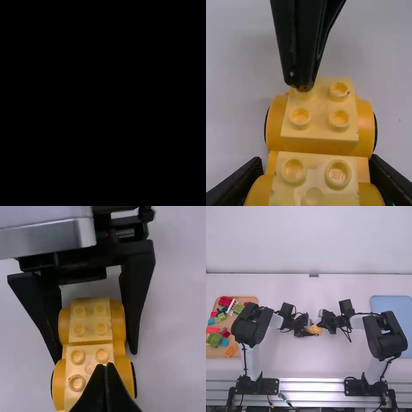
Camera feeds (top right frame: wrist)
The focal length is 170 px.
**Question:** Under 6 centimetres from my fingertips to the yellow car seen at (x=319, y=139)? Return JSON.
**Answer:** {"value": true}

